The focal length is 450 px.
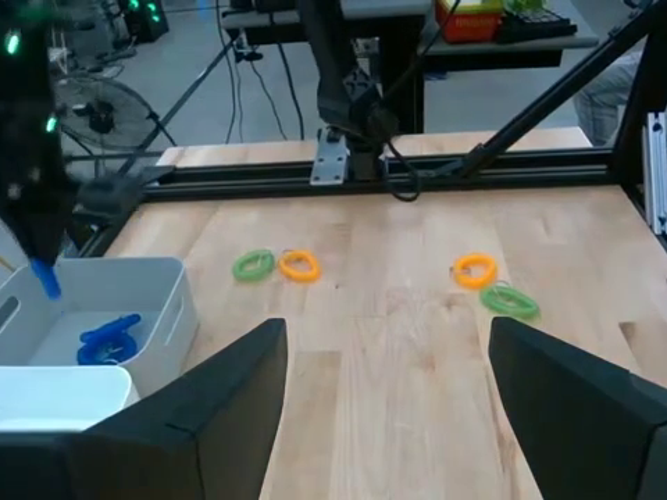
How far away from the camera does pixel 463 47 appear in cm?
92.1

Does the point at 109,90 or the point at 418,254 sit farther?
the point at 109,90

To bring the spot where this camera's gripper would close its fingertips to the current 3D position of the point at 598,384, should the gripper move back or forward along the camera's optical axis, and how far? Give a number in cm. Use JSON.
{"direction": "back", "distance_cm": 4.1}

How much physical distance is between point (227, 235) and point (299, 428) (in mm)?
311

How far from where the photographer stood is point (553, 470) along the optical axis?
0.079m

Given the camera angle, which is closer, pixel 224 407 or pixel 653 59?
pixel 224 407

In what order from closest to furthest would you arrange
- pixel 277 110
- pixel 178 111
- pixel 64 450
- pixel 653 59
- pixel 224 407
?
pixel 64 450 < pixel 224 407 < pixel 653 59 < pixel 277 110 < pixel 178 111

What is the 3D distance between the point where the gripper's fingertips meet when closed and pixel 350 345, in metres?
0.362

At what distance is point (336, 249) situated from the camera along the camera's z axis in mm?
579

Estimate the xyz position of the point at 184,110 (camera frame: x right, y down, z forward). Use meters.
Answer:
(-1.059, -0.991, 3.220)

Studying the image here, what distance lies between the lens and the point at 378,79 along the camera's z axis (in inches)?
39.63

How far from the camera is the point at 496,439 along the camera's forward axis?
37.0cm

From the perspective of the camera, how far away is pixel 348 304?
0.505m

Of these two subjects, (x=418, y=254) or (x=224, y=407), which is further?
(x=418, y=254)

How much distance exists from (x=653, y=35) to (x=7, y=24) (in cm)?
61.8

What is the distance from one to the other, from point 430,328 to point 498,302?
0.268ft

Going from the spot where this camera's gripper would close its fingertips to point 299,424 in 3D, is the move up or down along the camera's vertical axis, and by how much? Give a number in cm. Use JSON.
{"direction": "down", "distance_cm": 13.6}

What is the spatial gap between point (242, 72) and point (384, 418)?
11.922ft

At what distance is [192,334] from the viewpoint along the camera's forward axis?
48.4 centimetres

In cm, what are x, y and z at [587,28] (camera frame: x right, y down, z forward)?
(50.1, -43.8, 87.5)

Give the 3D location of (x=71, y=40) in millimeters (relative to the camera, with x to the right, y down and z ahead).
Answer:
(-2323, -1856, 4024)

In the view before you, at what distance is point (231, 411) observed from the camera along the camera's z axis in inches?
2.76

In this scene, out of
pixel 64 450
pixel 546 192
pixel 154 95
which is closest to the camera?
pixel 64 450

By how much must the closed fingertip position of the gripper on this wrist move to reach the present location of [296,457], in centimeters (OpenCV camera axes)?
(-4.3, 15.6, 27.0)

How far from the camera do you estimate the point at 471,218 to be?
0.597 m

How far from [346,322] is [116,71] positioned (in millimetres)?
4400

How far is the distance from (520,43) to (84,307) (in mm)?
904
